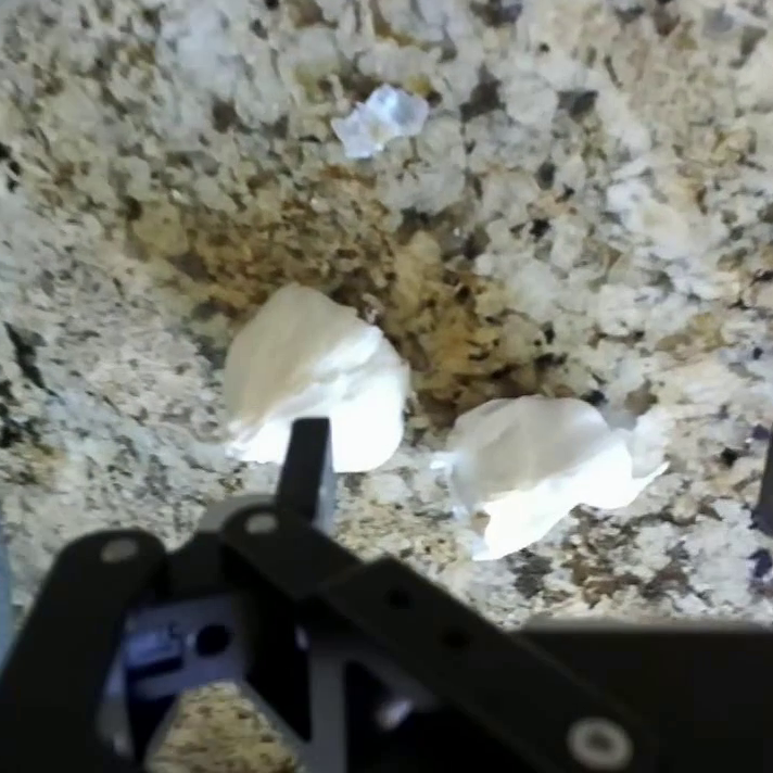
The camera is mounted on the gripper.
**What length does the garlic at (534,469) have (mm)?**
71 mm

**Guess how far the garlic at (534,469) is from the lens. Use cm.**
22.6 cm

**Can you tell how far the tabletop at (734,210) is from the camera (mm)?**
214 mm

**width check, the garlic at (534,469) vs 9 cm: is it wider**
nope

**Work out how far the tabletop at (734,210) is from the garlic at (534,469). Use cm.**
8.9 cm

